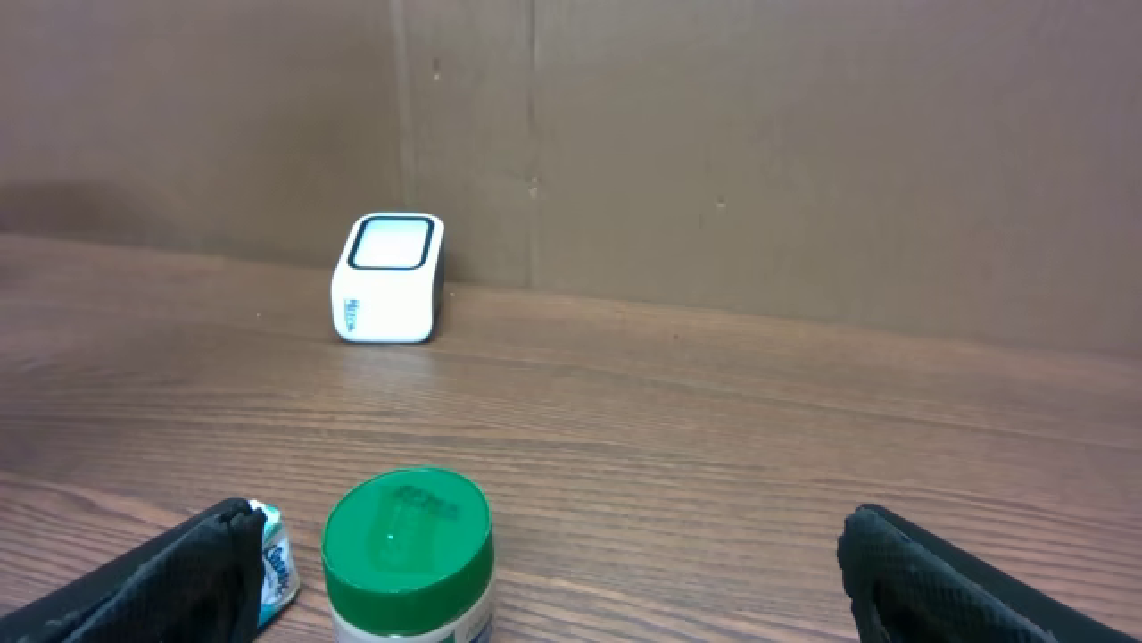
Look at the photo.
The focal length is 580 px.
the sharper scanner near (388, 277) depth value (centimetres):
51.2
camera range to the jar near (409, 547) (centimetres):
21.2
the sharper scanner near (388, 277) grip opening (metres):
0.095
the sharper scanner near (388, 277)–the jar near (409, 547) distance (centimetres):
33.8
